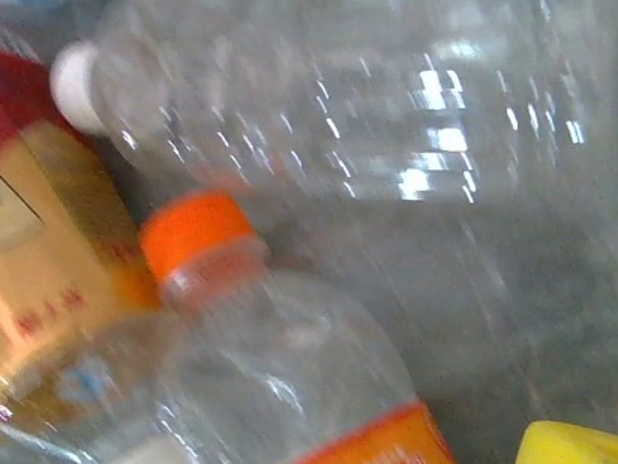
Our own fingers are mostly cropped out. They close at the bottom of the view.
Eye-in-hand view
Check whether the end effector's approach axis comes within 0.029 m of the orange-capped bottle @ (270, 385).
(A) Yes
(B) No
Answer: A
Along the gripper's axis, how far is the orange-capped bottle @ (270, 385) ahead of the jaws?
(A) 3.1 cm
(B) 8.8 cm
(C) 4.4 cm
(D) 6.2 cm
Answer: A
